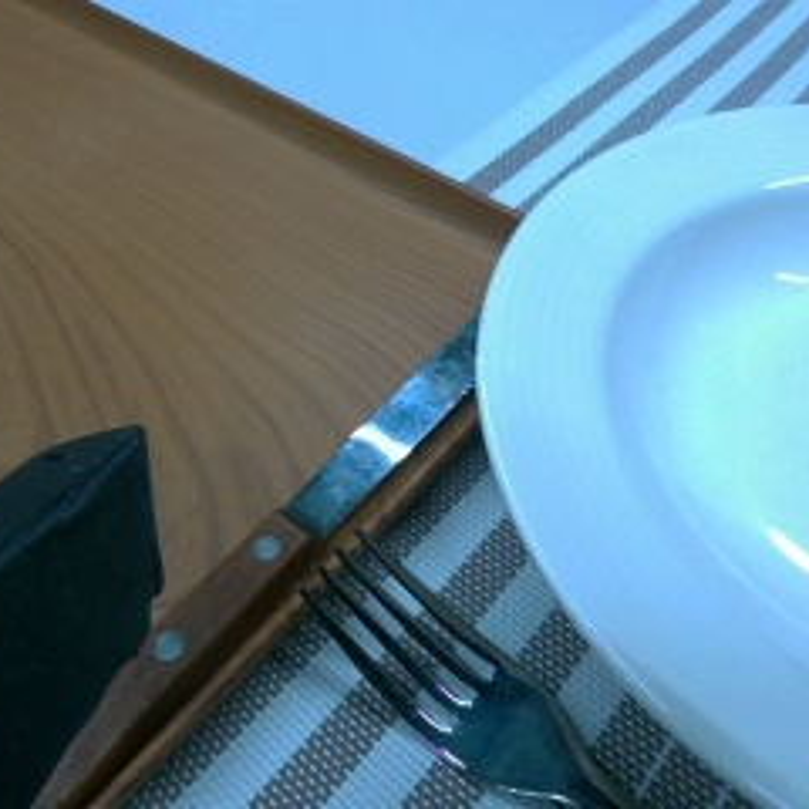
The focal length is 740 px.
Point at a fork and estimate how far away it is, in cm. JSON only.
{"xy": [487, 716], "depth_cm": 14.8}
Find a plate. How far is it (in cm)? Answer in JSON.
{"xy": [807, 278], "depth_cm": 21.1}
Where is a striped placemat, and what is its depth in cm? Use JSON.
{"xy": [301, 743], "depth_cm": 14.7}
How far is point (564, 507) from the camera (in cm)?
14.3
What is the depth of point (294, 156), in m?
0.26
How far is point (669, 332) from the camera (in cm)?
19.4
